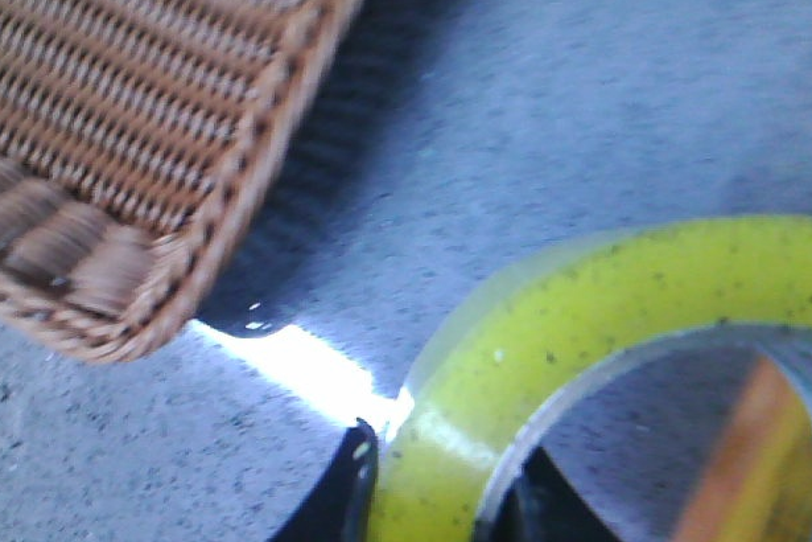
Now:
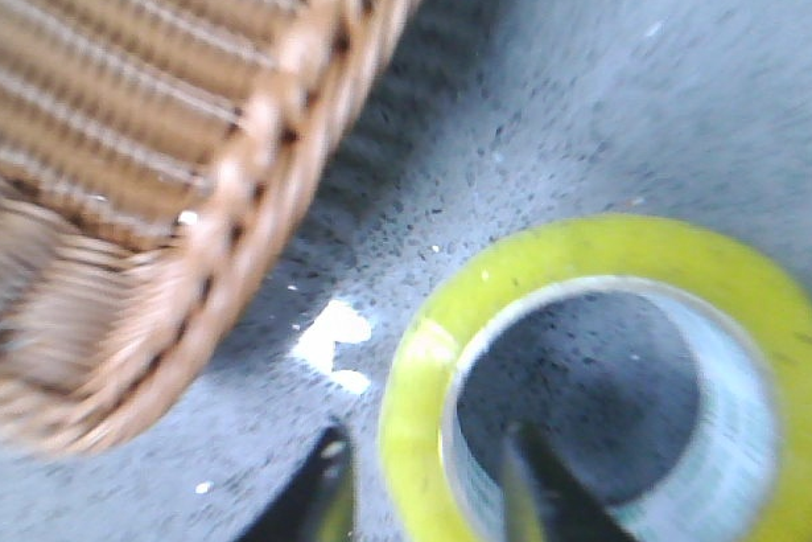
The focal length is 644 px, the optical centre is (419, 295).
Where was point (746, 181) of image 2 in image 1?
[613, 160]
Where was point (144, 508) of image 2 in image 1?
[166, 444]
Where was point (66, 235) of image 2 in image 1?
[109, 225]
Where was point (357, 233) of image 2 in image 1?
[326, 215]
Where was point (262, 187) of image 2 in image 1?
[246, 160]
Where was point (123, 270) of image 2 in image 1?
[152, 247]
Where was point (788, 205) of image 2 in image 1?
[646, 175]
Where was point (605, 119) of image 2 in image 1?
[505, 121]
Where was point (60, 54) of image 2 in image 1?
[101, 96]
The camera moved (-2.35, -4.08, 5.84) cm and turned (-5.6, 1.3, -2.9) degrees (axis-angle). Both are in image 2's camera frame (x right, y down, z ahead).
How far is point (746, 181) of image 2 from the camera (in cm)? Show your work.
Same point in image 1: (613, 160)
Lens distortion: small
With the camera's turn undone = (613, 160) rotated by (5.6, -1.3, 2.9) degrees = (610, 104)
Parallax in x = 610 − 746 = -136 px
Pixels from centre = 610 − 419 = 191 px
Depth = (focal length × move right − pixels from centre × move ahead) / parallax = (644 × (-2.35) − 191 × 5.84) / (-136) = (-1513.4 − 1115.44) / (-136) = -2628.84 / (-136) = 19.3 cm
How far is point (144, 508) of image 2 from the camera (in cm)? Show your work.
Same point in image 1: (166, 444)
Lens distortion: small
With the camera's turn undone = (166, 444) rotated by (5.6, -1.3, 2.9) degrees = (148, 367)
Parallax in y = 367 − 508 = -141 px
Pixels from centre = 367 − 295 = 72 px
Depth = (focal length × move down − pixels from centre × move ahead) / parallax = (644 × (-4.08) − 72 × 5.84) / (-141) = (-2627.52 − 420.48) / (-141) = -3048 / (-141) = 21.6 cm
